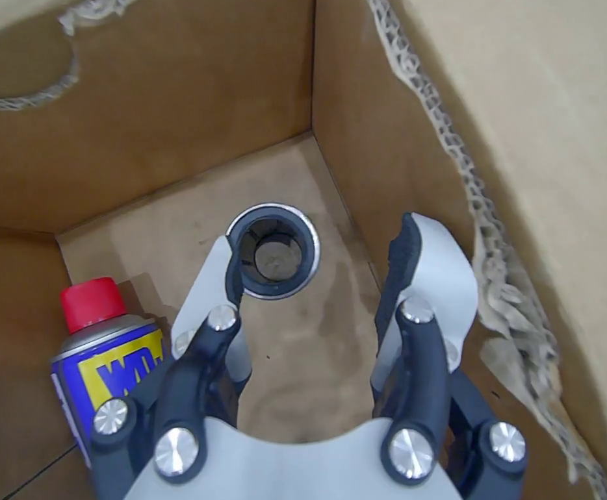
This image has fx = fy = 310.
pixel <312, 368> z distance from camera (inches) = 9
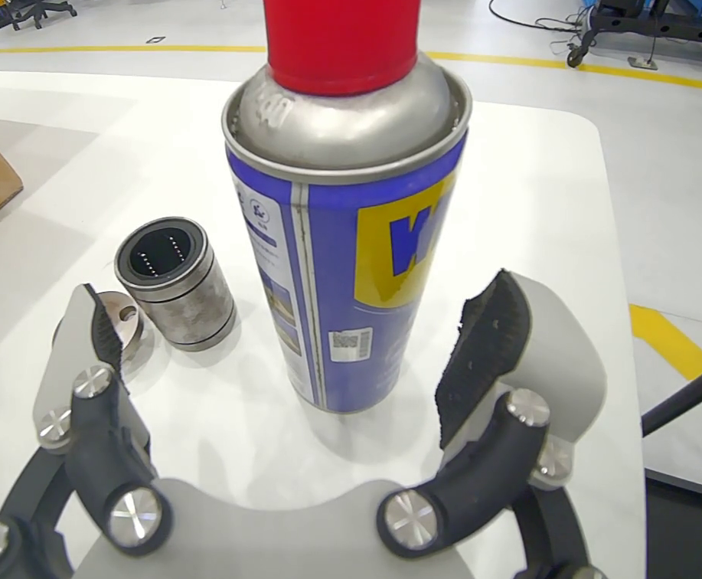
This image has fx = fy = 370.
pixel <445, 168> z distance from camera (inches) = 3
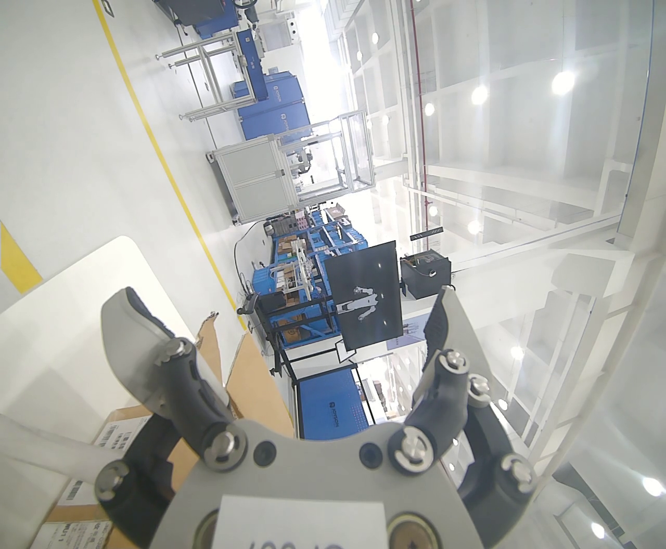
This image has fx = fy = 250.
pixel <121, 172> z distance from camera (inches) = 53
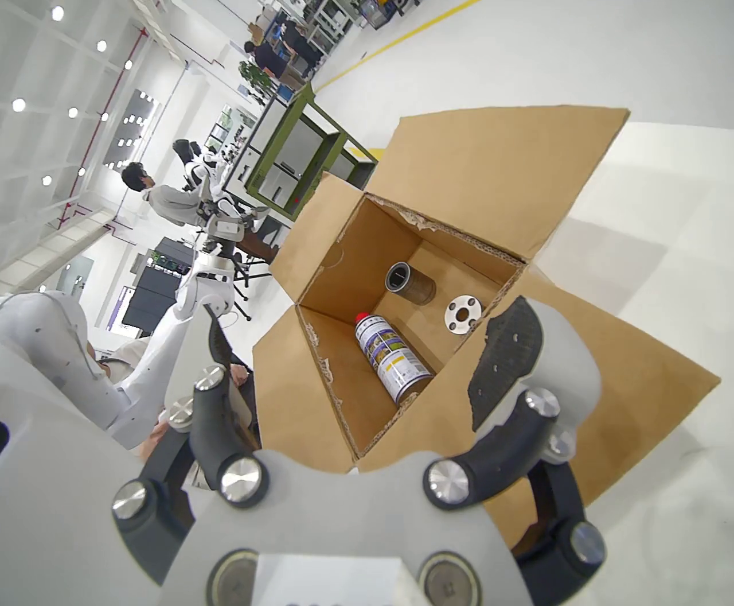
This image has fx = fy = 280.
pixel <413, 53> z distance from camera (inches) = 97
